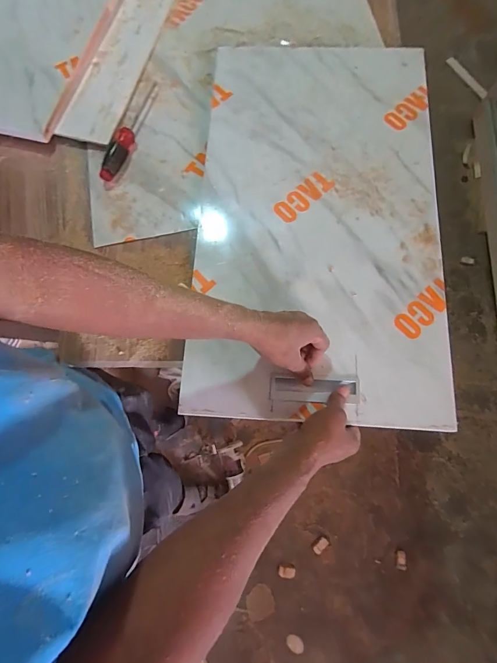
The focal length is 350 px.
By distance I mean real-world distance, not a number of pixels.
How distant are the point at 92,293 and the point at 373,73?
0.694 metres

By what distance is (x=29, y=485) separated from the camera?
0.776 feet

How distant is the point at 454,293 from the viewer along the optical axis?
4.902ft

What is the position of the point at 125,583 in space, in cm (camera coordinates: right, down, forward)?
(-10.8, 22.0, 30.3)

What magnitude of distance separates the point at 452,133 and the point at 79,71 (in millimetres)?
1862

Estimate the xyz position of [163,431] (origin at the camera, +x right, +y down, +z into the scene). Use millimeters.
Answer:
(-300, 356, 1227)

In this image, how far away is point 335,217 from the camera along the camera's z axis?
58.7cm

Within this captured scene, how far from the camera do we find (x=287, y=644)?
3.799 feet

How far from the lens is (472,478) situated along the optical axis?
1.283 m

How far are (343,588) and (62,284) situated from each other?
1347 millimetres

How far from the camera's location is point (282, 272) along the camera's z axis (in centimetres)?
56.0

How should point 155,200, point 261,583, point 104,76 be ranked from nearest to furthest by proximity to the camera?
point 155,200, point 104,76, point 261,583

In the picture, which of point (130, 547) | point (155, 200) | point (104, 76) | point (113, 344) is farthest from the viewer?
point (104, 76)

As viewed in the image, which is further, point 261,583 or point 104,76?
point 261,583

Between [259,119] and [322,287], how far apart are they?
1.165 ft

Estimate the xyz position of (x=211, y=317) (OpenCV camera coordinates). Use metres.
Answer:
(-0.041, -0.016, 0.380)

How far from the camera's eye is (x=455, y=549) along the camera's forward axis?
127.5cm

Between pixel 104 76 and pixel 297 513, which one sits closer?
pixel 104 76

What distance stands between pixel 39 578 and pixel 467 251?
1833 millimetres

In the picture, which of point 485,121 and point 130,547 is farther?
point 485,121

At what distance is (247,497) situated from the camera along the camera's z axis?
364 mm

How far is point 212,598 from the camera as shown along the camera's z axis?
29.2cm

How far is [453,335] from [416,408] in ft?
3.753
